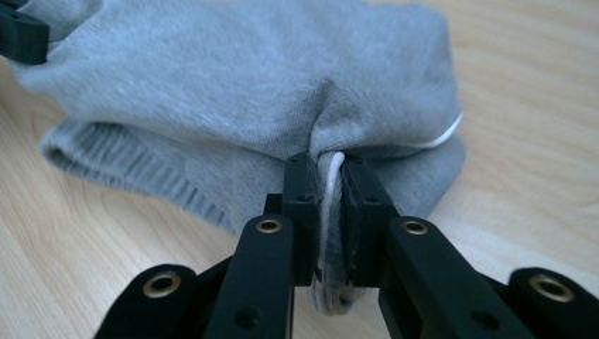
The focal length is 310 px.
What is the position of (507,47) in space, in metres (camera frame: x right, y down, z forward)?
(0.141, -0.083, 0.206)

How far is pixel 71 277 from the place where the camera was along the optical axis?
0.489ft

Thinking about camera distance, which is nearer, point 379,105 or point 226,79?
point 379,105

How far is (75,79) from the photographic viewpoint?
0.140 m

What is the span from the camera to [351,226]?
0.083 meters

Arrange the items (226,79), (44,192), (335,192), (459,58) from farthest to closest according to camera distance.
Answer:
(459,58) → (44,192) → (226,79) → (335,192)

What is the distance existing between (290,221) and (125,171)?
132 millimetres

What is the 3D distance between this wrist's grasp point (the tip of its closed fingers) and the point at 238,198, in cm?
4.7

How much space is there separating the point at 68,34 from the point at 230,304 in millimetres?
176

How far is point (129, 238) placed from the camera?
0.157 m

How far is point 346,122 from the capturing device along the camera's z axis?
0.106 metres

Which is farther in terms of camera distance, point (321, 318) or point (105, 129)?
point (105, 129)

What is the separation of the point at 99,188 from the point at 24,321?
0.069 m

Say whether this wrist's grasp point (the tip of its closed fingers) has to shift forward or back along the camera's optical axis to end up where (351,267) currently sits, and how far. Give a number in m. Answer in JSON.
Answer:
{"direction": "back", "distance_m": 0.031}

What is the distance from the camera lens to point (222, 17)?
5.78 inches

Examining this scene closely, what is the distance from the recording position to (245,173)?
0.132 meters

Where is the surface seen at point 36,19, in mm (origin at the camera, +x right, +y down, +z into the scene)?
(-127, -72, 147)

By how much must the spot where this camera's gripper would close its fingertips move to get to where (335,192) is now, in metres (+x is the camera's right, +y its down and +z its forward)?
(0.003, 0.001, -0.015)

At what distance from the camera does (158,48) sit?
0.454 feet

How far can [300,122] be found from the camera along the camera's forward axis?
11.1 centimetres

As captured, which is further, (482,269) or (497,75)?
(497,75)

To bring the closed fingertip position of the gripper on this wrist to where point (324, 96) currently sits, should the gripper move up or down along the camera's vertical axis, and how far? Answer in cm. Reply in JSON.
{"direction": "up", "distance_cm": 3.2}

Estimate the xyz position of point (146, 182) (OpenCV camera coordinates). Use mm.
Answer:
(-83, 7, 166)

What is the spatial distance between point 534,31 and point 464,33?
0.154 ft

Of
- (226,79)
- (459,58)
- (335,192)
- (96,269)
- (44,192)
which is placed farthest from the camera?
(459,58)

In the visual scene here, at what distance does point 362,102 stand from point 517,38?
0.591 feet

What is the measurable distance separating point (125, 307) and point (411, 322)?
0.177ft
